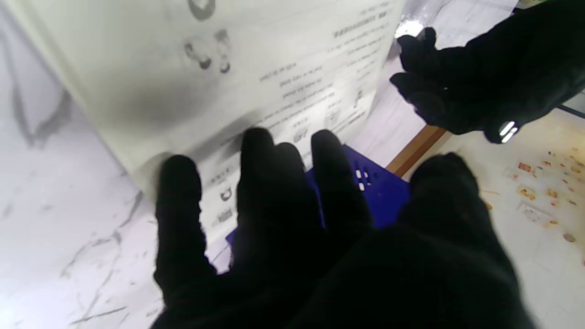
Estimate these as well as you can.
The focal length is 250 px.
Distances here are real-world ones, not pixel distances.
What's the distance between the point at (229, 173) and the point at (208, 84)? 5.4 cm
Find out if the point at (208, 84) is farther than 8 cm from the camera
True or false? true
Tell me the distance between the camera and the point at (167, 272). 9.1 cm
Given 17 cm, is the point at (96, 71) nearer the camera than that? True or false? true
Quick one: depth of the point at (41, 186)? 7.9 cm
